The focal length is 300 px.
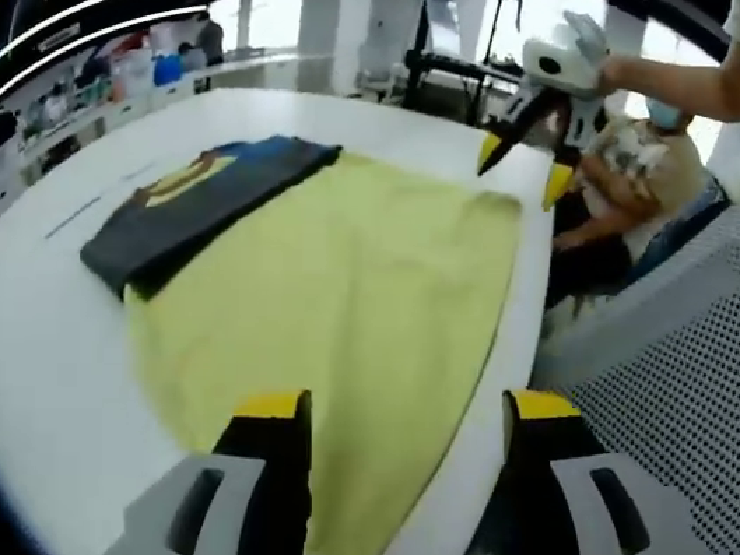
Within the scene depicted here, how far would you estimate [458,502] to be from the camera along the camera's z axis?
0.111 metres

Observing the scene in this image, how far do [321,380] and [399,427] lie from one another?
0.049 meters

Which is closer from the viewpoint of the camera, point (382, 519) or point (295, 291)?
point (382, 519)

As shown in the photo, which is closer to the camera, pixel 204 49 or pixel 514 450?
pixel 514 450

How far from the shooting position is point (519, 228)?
280 mm

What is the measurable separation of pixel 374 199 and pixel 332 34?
14.182 feet

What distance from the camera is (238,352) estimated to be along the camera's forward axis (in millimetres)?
165

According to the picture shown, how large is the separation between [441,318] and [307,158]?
0.261 metres

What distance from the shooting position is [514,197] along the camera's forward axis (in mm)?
326

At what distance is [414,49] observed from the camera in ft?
2.195

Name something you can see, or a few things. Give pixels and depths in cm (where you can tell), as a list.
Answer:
- white worktop (44, 358)
- yellow garment (351, 316): 19.1 cm

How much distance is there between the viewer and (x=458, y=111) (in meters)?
1.928

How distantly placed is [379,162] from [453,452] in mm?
333

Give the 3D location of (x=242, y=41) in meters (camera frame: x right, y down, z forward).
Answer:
(-2.523, -4.239, 3.790)

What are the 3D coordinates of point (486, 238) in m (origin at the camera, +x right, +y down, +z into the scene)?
(0.108, -0.037, 0.262)

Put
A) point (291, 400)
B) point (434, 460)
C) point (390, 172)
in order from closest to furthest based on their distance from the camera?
point (291, 400), point (434, 460), point (390, 172)

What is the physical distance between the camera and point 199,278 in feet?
0.669

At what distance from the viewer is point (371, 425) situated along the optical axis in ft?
0.463
